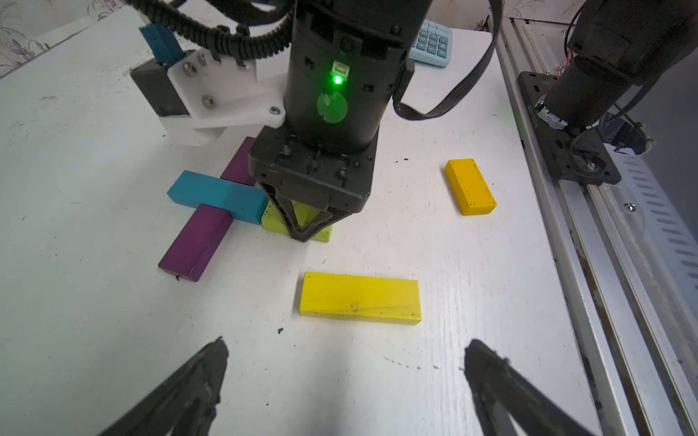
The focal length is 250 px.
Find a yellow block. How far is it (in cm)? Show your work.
Pixel: (347, 297)
Edges: (302, 293), (419, 302)
Apparent size = √((419 − 302)² + (302 − 293)²) = 117 px
Physical size ≈ 8.9 cm
Distance = focal length × physical size / apparent size = 250 × 8.9 / 117 = 19.0 cm
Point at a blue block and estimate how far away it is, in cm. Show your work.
Pixel: (197, 189)
Edges: (172, 185), (265, 208)
Apparent size = √((265 − 172)² + (208 − 185)²) = 96 px
Physical size ≈ 9.3 cm
Distance = focal length × physical size / apparent size = 250 × 9.3 / 96 = 24.2 cm
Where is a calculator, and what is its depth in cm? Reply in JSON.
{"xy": [430, 50], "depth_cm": 38.3}
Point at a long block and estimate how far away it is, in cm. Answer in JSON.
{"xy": [187, 256], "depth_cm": 19.6}
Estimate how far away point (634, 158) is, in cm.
29.0
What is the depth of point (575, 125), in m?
0.297
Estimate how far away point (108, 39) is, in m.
0.407
